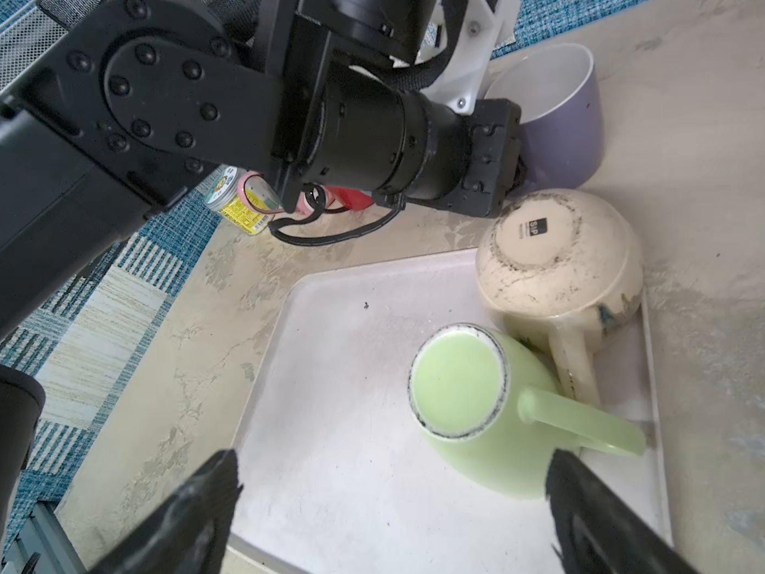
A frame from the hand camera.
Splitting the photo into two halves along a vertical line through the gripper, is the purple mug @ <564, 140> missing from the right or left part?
left
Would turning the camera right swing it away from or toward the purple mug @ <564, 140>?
toward
